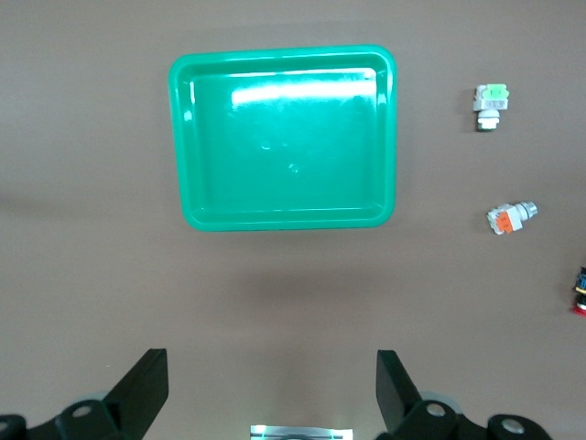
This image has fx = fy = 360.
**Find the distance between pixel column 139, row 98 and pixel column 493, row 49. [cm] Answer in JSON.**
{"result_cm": 54.1}

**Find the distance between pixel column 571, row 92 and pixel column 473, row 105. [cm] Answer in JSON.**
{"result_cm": 14.2}

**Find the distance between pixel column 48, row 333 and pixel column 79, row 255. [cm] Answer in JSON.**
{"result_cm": 17.2}

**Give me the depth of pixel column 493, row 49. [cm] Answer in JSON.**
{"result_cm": 51.5}

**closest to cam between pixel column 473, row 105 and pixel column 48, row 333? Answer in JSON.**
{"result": "pixel column 473, row 105"}

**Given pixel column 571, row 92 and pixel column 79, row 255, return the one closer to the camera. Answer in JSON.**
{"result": "pixel column 571, row 92"}

